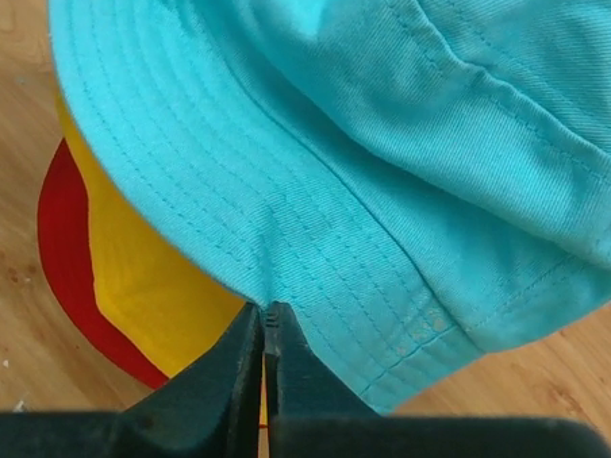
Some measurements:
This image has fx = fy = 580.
The spot at pixel (x=319, y=285) lies at roughly 6.3 in from the camera.
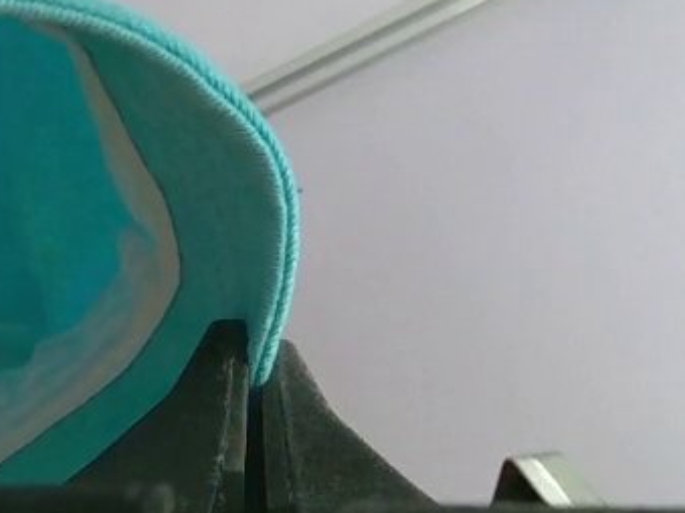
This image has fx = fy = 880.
The spot at pixel (x=273, y=419) lies at roughly 4.0 in from the camera.
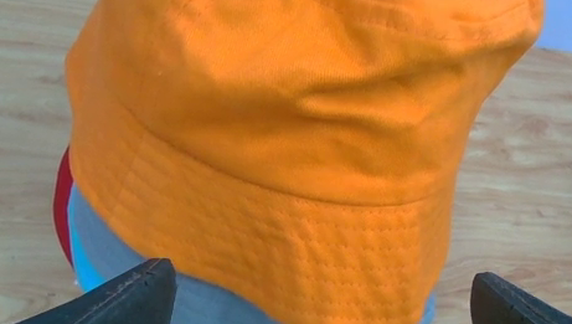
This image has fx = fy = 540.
The spot at pixel (x=448, y=265) lies at roughly 18.1 in from the camera.
